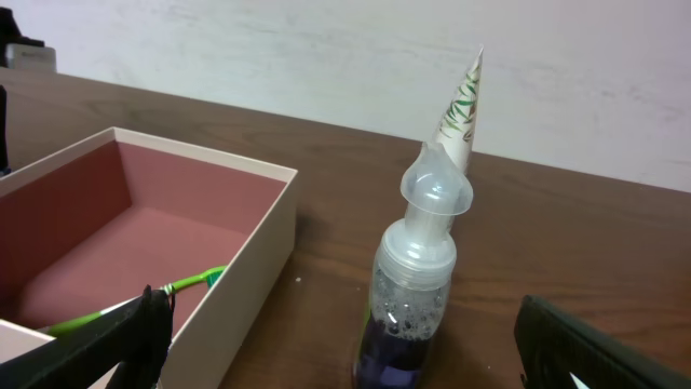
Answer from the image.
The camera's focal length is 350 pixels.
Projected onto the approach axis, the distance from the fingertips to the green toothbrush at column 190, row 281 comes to 0.17 meters.
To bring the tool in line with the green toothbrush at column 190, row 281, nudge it left.
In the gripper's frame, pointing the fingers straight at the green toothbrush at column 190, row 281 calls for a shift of 0.13 meters to the left and 0.12 meters down.
